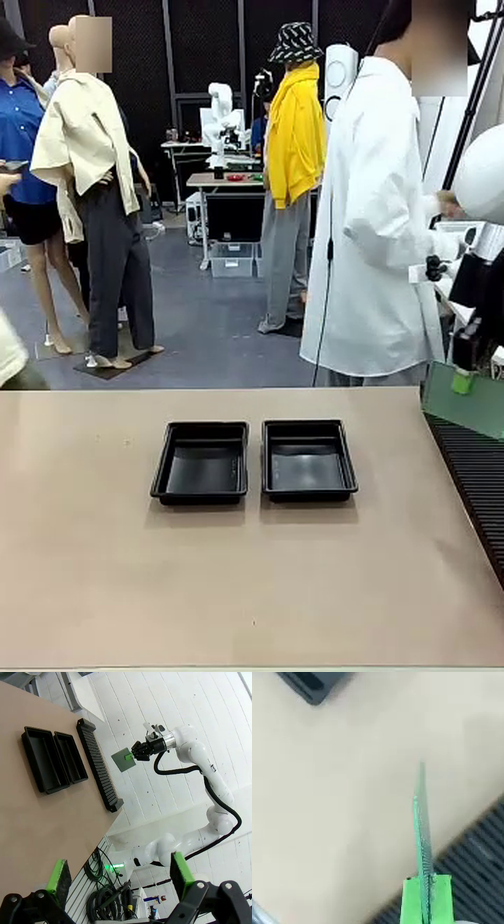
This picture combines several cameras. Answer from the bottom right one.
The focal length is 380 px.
What's the range from the camera to the point at (306,795)? In m, please. Round it.
Answer:
about 0.36 meters
What's the range from the camera to the point at (444,841)? In m, please. Round it.
Answer:
about 0.33 meters
What's the range from the camera to the point at (397,696)? In m, please. Round it.
Answer:
about 0.30 meters
What's the range from the camera to the point at (416,733)? In m, please. Round it.
Answer:
about 0.31 meters
What's the range from the camera to the point at (303,826)? In m, please. Round it.
Answer:
about 0.37 meters
What's the range from the camera to the point at (461,918)? In m, please. Round it.
Answer:
about 0.32 meters
Report the depth value at the point at (266,844). In m, please. Round it.
Answer:
about 0.39 meters
If you stretched a string from the point at (416,733) straight to the point at (397,696), how long would it be? In m, please. Round it.
Answer:
about 0.03 meters
